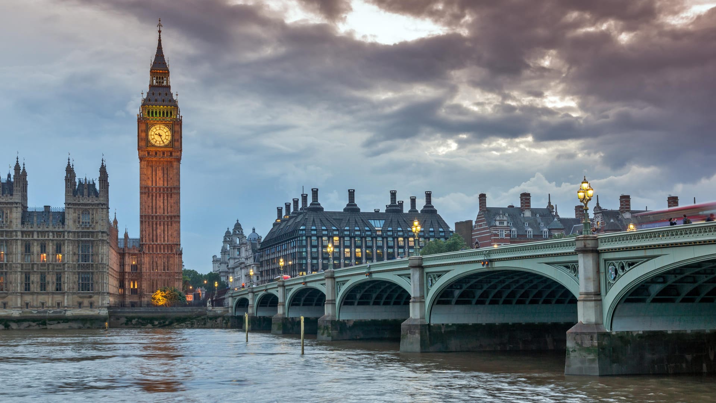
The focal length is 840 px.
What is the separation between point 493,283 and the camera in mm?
60625

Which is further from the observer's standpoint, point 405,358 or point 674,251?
point 405,358

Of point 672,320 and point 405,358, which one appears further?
point 405,358

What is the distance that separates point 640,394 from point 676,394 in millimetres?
1573

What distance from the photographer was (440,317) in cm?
6306

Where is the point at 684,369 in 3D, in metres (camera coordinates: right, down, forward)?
(16.44, 8.47, 42.12)

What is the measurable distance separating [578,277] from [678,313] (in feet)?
17.7

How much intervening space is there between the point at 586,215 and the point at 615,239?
10.5ft

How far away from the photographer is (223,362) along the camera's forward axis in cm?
5859

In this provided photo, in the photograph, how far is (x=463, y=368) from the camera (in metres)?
49.8

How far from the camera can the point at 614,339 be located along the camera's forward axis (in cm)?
4153

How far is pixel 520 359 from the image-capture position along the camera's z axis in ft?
185

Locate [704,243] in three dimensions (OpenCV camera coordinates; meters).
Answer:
(14.64, 1.79, 35.25)

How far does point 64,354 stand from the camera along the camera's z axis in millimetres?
66750

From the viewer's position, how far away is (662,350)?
139ft

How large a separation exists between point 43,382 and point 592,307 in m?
28.9

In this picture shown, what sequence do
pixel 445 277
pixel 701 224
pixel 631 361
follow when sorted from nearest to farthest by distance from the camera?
pixel 701 224
pixel 631 361
pixel 445 277

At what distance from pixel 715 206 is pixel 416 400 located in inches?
1015

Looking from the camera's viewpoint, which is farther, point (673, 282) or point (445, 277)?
point (445, 277)

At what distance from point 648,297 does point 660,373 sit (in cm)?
374

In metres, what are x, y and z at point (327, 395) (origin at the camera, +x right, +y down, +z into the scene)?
(-1.40, 8.93, 38.50)

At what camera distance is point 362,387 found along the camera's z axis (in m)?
41.2

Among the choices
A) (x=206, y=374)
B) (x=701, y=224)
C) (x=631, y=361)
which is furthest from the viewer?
(x=206, y=374)
